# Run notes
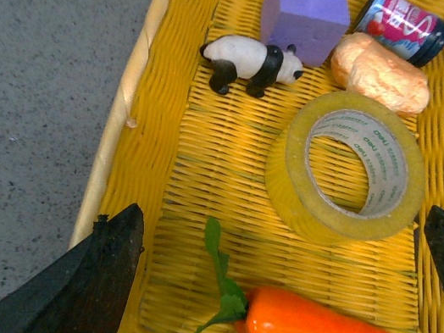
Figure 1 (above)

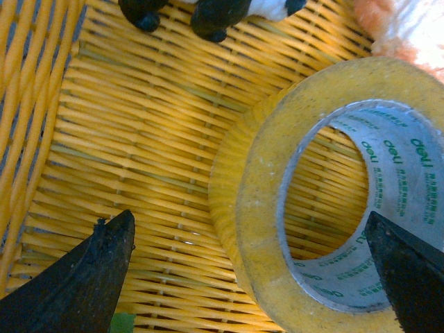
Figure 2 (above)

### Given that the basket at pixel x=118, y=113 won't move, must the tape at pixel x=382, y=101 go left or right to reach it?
left

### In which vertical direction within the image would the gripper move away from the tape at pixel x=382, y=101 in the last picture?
down

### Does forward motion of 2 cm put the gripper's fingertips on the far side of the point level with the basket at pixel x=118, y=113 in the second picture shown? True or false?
false

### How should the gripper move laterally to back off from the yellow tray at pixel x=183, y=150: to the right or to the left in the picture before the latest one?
right

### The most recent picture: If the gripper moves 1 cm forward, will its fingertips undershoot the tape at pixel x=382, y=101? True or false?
true

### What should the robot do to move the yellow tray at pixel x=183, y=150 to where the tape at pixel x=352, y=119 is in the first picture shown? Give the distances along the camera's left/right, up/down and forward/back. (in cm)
13.0 right, 2.4 up, 0.3 forward

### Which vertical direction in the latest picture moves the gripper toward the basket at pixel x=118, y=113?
up

